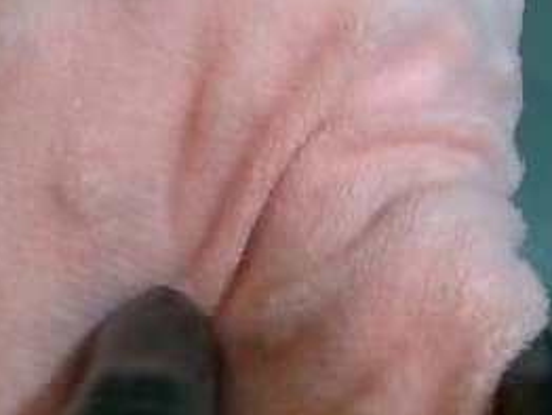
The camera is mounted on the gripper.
sensor-to-pink pillow @ column 3, row 53 distance:
4.1 inches
depth of the point at column 338, row 397:
3.2 inches
the point at column 342, row 91 distance to camera:
4.2 inches
the point at column 260, row 64 distance from lens:
4.2 inches
